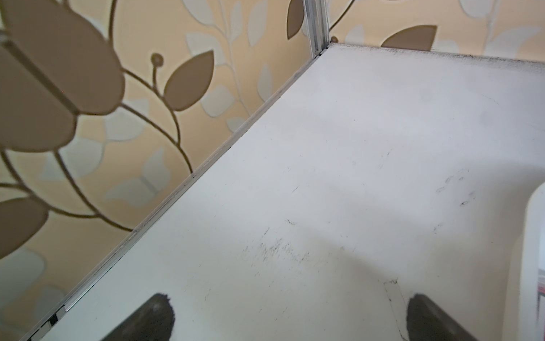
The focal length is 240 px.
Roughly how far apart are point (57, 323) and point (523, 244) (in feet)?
1.461

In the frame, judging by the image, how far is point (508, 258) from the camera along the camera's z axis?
0.641 feet

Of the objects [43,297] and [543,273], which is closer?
[543,273]

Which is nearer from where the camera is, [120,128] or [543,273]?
[543,273]

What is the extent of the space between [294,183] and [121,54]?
0.266 metres

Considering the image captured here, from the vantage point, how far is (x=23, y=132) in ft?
0.923

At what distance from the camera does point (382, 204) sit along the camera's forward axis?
26.1cm

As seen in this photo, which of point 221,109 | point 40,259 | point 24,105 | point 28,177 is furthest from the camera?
point 221,109

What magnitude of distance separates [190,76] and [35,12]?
17.0cm

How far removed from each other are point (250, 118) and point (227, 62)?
113mm

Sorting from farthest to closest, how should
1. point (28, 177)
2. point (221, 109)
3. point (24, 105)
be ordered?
1. point (221, 109)
2. point (28, 177)
3. point (24, 105)

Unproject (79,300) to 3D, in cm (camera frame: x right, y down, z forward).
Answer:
(-22.7, 14.4, 30.5)

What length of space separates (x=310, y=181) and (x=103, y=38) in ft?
0.967

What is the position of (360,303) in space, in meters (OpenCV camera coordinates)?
(0.079, 0.111, 0.211)

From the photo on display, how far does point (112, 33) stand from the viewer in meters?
0.307

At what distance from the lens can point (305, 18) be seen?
53.1 cm

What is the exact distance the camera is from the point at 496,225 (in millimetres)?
213

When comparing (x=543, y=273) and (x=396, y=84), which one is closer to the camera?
(x=543, y=273)

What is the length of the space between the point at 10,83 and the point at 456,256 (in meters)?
0.459

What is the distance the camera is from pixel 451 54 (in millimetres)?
392

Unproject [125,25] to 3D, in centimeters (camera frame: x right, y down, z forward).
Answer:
(-17.9, -16.7, 31.2)

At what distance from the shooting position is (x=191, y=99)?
15.96 inches

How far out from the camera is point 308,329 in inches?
8.31
